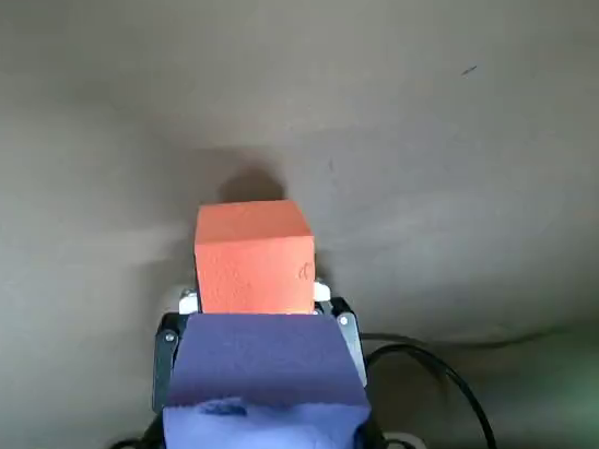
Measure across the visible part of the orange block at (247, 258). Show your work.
True size ≈ 5.4 cm
Edge pixels: (196, 261), (314, 255)
Size in pixels = √((314 − 196)² + (261 − 255)²) = 118 px
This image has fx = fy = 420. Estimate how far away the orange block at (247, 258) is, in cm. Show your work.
Distance = focal length × true size ÷ size in pixels = 420 × 5.4 ÷ 118 = 19.2 cm
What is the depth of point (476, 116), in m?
0.277
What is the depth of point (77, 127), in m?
0.248
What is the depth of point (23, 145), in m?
0.249
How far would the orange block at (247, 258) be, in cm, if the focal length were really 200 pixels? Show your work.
Distance = focal length × true size ÷ size in pixels = 200 × 5.4 ÷ 118 = 9.2 cm
